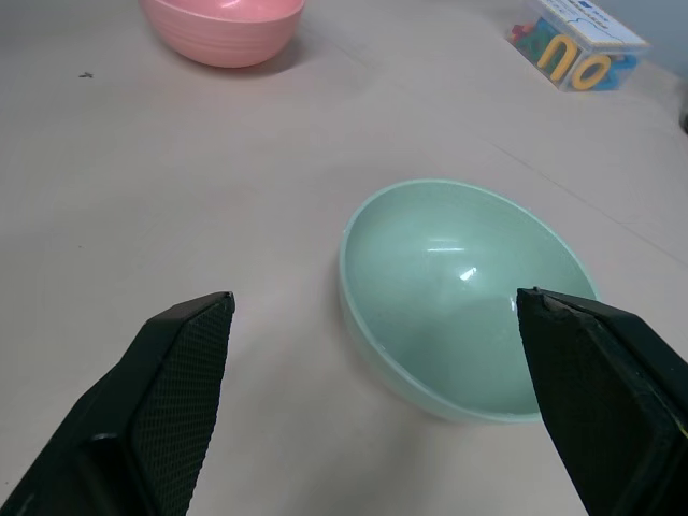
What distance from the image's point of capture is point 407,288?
0.791ft

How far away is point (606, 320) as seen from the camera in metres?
0.07

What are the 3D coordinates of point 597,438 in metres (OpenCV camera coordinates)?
(0.042, 0.030, 0.069)

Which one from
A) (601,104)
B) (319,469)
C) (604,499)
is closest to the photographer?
(604,499)

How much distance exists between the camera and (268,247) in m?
0.24

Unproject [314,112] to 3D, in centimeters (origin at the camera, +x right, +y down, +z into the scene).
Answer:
(-1.9, -11.7, 34.1)

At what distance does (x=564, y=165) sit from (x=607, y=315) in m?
0.36

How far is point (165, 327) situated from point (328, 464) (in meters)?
0.13

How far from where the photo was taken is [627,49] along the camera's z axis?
454 mm

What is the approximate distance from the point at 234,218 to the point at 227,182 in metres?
0.03

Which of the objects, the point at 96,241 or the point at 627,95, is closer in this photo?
the point at 96,241

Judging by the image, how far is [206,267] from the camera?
0.23 m

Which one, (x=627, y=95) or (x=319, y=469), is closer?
(x=319, y=469)

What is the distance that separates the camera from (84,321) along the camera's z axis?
0.648 ft

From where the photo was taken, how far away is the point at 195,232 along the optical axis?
0.24 metres

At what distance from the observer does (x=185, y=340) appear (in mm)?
74

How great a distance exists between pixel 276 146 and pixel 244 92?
6.6cm

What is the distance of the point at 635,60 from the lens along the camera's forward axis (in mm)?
472

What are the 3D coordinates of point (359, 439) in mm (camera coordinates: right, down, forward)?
(10, 81, 189)

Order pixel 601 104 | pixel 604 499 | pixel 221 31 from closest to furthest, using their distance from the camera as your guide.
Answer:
pixel 604 499
pixel 221 31
pixel 601 104

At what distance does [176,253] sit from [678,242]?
389 mm

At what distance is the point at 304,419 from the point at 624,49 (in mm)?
512

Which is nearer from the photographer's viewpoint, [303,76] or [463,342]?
[463,342]
